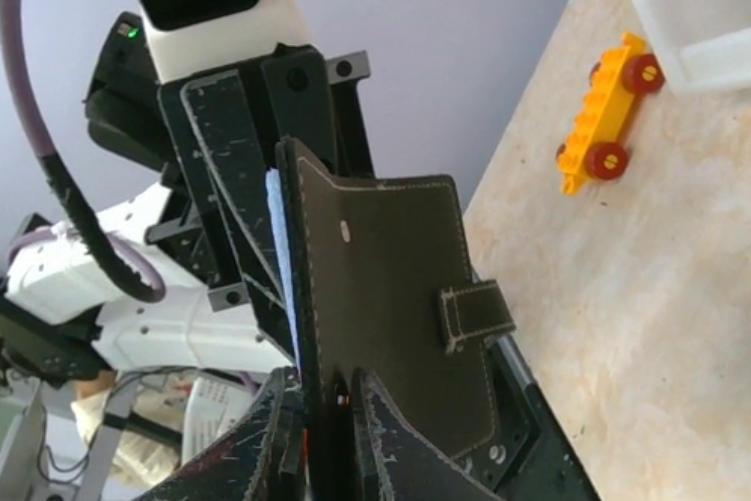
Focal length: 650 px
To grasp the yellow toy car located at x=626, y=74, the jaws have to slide right.
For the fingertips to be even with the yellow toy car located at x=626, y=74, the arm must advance 33 centimetres.
